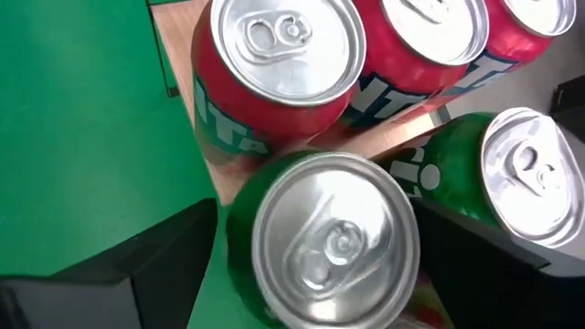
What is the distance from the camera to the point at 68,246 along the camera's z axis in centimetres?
29.1

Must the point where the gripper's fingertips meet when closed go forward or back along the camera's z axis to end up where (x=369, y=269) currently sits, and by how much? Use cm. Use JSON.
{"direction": "back", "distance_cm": 2.2}

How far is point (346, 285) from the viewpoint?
0.279ft

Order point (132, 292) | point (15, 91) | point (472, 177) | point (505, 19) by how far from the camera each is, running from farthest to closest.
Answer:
point (15, 91), point (505, 19), point (472, 177), point (132, 292)

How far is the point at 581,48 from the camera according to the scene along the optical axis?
6.404ft

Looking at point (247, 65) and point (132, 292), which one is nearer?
point (132, 292)

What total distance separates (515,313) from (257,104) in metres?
0.085

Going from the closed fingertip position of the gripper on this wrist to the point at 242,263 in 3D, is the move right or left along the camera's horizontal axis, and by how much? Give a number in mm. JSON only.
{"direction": "left", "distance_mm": 25}

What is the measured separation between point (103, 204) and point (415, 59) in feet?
1.050

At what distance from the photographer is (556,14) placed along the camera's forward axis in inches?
5.58

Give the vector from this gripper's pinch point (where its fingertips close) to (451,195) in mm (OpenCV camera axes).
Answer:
(53, -5, 8)

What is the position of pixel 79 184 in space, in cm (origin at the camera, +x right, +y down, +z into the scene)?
(-21.7, 2.4, 30.4)

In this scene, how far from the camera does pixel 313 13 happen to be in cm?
10.1

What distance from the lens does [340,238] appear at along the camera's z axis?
8.6 centimetres

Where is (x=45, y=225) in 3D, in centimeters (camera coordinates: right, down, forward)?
(-24.1, 6.3, 28.9)

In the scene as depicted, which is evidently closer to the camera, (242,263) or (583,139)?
(242,263)

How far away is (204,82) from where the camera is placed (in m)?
0.101

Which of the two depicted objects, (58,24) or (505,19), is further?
(58,24)

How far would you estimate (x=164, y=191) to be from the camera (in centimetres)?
32.6

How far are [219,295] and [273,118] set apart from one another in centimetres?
28.2

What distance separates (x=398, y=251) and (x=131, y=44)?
0.376 meters

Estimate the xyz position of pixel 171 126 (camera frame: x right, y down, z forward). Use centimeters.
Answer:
(-13.7, -4.0, 34.1)

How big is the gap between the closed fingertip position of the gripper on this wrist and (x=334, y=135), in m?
0.092

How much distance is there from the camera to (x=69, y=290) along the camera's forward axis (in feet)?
0.140

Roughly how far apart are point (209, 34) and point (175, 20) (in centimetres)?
15.0

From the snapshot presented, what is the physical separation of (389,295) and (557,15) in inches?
6.21

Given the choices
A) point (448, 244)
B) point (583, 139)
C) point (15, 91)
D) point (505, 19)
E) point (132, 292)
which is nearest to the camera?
point (132, 292)
